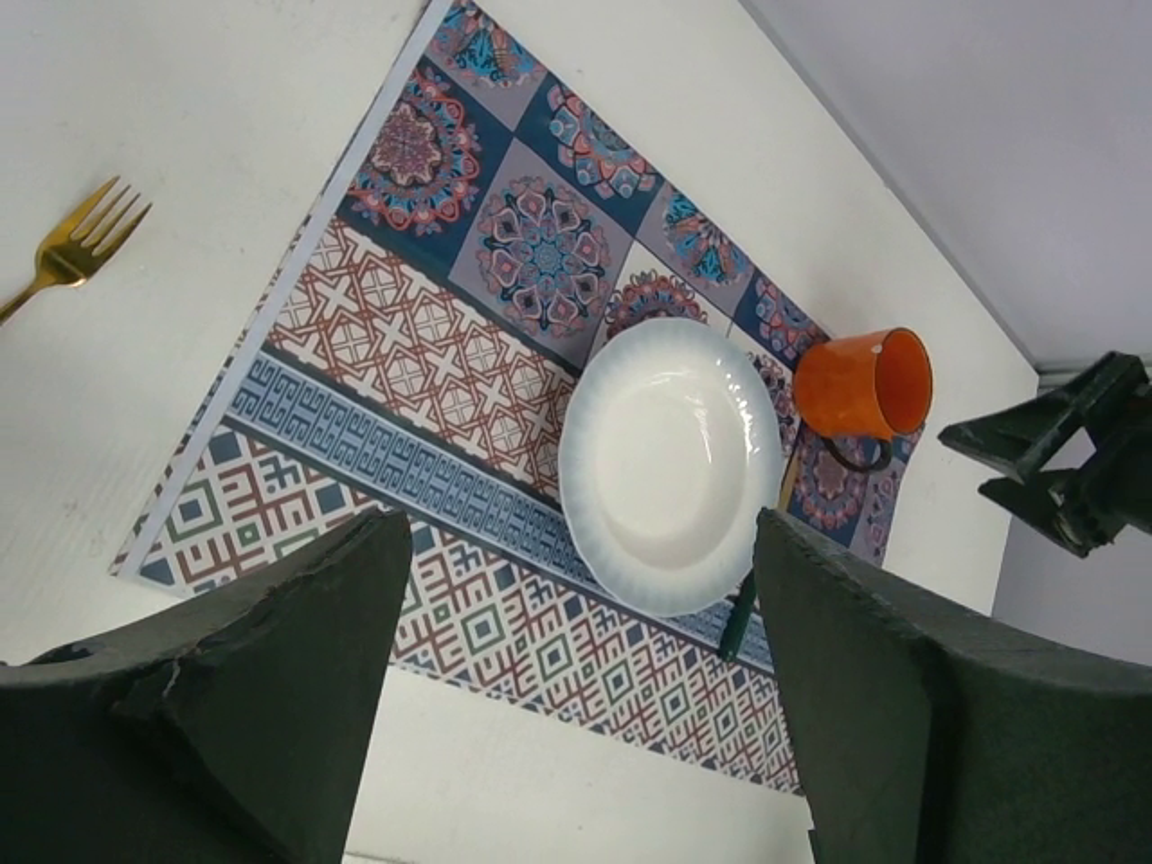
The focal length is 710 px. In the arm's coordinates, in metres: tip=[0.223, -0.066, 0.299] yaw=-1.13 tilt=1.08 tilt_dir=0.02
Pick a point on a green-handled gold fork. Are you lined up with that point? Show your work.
Green-handled gold fork: pixel (78, 247)
Where the gripper would land, going straight down: (263, 495)
Gap right in the image ≈ -0.087 m
Gap up in the image ≈ 0.117 m
Image right, in the arm's axes = (cos(yaw), sin(yaw)) = (cos(-1.13), sin(-1.13)) = (0.427, -0.904)
Image up, in the arm's axes = (-sin(yaw), cos(yaw)) = (0.904, 0.427)
Move = gap right × image right + gap up × image up = -0.087 × (0.427, -0.904) + 0.117 × (0.904, 0.427) = (0.069, 0.129) m
Target = tip + move = (0.223, -0.066) + (0.069, 0.129) = (0.292, 0.063) m
Distance to move = √(0.069² + 0.129²) = 0.146 m
Lined up (within 0.02 m)? 0.146 ≥ 0.02, so no
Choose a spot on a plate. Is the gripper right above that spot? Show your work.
Plate: pixel (670, 440)
Where the gripper would land, going straight down: (263, 495)
Gap right in the image ≈ 0.280 m
Gap up in the image ≈ 0.039 m
Image right, in the arm's axes = (cos(yaw), sin(yaw)) = (cos(-1.13), sin(-1.13)) = (0.427, -0.904)
Image up, in the arm's axes = (-sin(yaw), cos(yaw)) = (0.904, 0.427)
Move = gap right × image right + gap up × image up = 0.280 × (0.427, -0.904) + 0.039 × (0.904, 0.427) = (0.155, -0.236) m
Target = tip + move = (0.223, -0.066) + (0.155, -0.236) = (0.378, -0.302) m
Distance to move = √(0.155² + (-0.236)²) = 0.282 m
Lined up (within 0.02 m)? 0.282 ≥ 0.02, so no
